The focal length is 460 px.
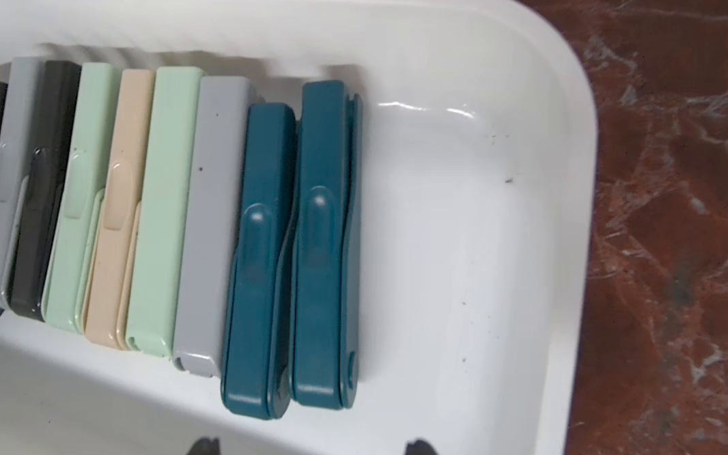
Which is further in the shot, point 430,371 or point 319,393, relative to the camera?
point 430,371

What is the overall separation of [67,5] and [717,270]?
323 millimetres

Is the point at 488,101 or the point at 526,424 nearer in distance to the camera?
the point at 526,424

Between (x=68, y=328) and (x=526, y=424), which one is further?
(x=68, y=328)

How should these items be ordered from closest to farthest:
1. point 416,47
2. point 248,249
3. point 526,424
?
point 526,424 < point 416,47 < point 248,249

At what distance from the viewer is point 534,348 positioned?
17.3 cm

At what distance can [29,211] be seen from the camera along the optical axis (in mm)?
241

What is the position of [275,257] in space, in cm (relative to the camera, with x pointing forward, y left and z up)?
(21.6, 4.3, -1.3)

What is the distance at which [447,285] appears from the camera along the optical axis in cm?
23.1

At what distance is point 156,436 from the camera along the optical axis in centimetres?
25.3

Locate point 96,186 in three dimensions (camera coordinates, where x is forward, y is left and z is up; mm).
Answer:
(236, 147, 21)

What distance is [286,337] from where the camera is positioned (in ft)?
0.711

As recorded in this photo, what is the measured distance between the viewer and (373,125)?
242 millimetres

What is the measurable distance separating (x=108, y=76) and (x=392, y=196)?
0.167 m

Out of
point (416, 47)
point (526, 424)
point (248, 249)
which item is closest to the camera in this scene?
point (526, 424)

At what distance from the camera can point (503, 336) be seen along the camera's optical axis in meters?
0.217

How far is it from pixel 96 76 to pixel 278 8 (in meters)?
0.122

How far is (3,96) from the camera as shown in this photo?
0.250m

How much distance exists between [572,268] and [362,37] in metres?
0.119

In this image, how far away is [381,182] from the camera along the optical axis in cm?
23.9

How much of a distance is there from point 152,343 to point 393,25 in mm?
182

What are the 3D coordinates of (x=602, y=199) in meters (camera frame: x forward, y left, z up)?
(0.226, -0.107, 0.013)

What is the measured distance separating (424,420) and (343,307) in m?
0.067
